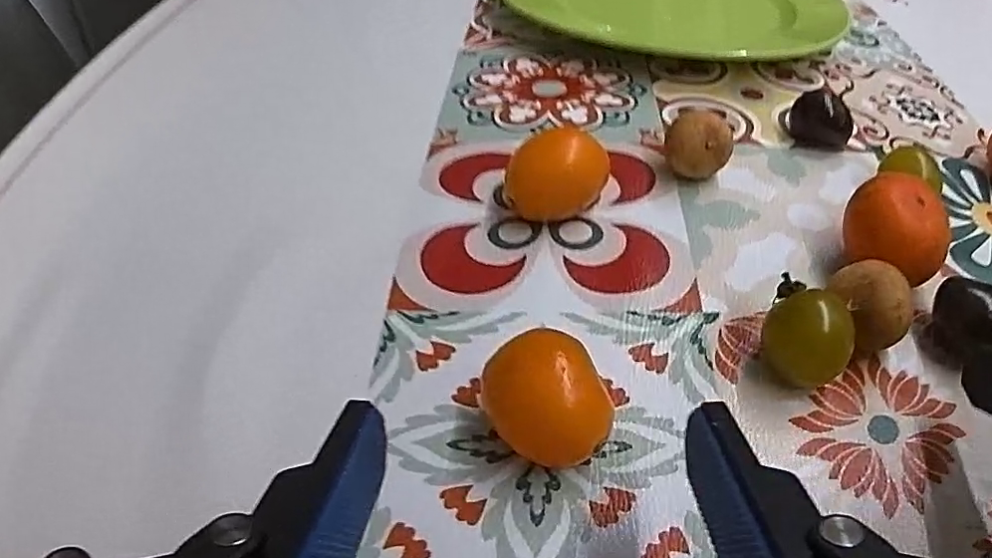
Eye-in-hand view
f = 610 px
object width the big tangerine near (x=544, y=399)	28 mm
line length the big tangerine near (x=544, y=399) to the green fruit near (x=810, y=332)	74 mm
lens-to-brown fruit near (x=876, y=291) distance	159 mm
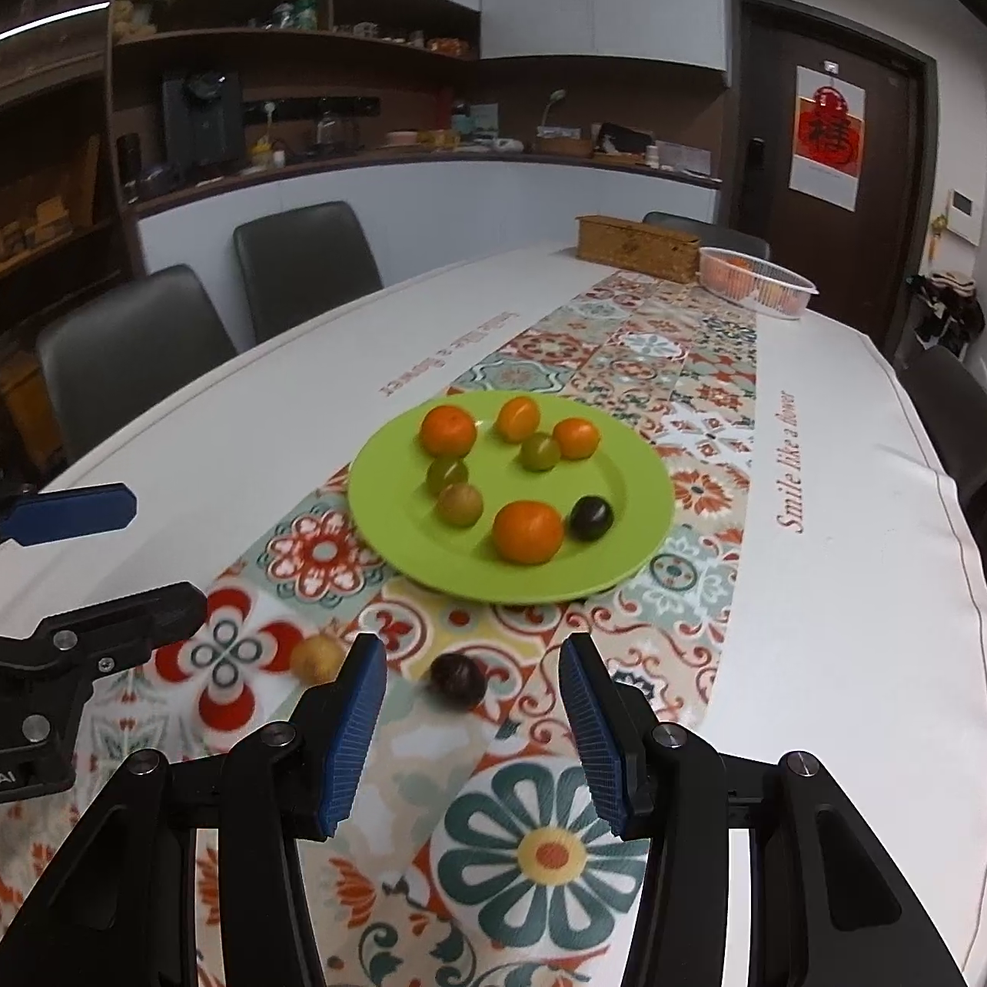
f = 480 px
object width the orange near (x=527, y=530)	40 mm
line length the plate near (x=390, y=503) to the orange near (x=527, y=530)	98 mm
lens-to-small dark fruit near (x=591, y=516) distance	278 mm
